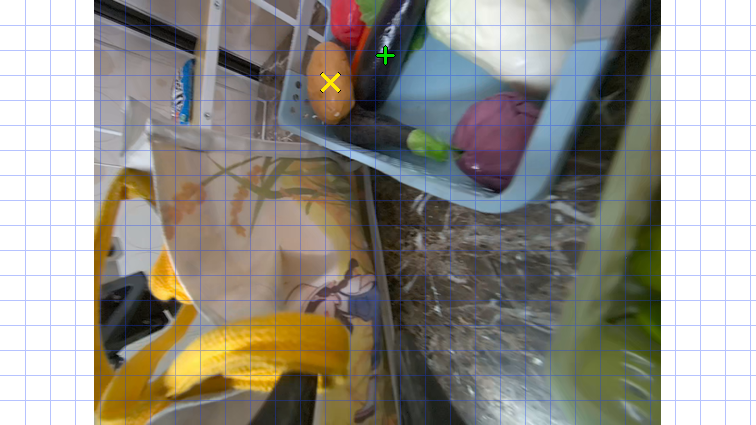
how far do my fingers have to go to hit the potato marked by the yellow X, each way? Left: 0.024 meters, up: 0.088 meters, forward: 0.210 meters
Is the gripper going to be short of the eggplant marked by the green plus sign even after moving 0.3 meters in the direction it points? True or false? False
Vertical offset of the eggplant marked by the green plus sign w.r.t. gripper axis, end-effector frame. Up: 0.109 meters
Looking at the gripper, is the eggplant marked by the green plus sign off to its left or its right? Right
